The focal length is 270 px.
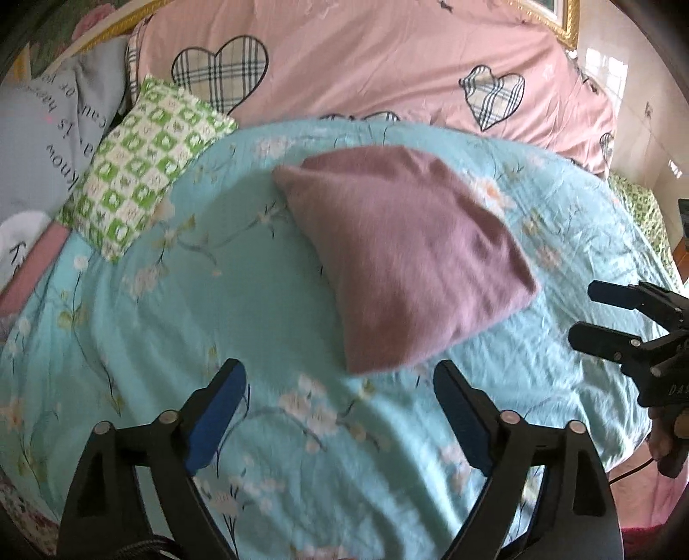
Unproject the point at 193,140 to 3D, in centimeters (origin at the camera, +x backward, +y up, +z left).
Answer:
(-38.1, 27.2, 26.9)

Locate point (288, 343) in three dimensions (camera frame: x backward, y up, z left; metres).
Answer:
(-0.239, -0.052, 0.046)

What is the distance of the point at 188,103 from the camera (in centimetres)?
36.7

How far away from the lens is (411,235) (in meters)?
0.226

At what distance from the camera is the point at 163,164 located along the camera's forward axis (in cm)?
35.0

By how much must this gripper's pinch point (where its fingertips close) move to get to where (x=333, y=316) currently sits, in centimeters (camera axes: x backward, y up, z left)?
(-12.7, 0.7, 0.5)

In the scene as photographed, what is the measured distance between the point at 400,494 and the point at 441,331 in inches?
5.38

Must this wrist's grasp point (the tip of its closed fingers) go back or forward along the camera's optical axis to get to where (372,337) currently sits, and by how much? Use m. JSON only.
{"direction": "forward", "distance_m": 0.070}

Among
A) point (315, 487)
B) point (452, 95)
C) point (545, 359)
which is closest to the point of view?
point (315, 487)

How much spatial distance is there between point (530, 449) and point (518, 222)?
0.441 metres

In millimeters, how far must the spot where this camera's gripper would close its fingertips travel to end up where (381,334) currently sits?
75

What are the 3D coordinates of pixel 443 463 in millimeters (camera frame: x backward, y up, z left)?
(-169, -142, -85)

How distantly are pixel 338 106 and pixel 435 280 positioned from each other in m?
0.435

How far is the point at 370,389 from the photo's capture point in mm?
211

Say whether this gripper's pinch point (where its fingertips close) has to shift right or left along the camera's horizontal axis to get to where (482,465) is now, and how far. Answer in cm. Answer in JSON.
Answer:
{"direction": "right", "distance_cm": 4.6}

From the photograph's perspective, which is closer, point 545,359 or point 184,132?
point 545,359

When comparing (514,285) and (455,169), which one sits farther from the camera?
(455,169)

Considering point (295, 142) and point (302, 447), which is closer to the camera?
point (302, 447)

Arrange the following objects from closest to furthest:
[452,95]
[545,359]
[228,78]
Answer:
[545,359]
[228,78]
[452,95]

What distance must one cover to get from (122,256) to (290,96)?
418mm

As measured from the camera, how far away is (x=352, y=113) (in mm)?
463

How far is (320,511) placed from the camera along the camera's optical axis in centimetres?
14.9

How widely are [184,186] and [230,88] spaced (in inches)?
8.86

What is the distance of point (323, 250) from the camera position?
24.0cm

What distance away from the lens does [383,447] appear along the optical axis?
18.0cm

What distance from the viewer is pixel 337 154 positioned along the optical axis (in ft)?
1.123

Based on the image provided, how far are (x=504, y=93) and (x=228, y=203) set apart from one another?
64.5 cm
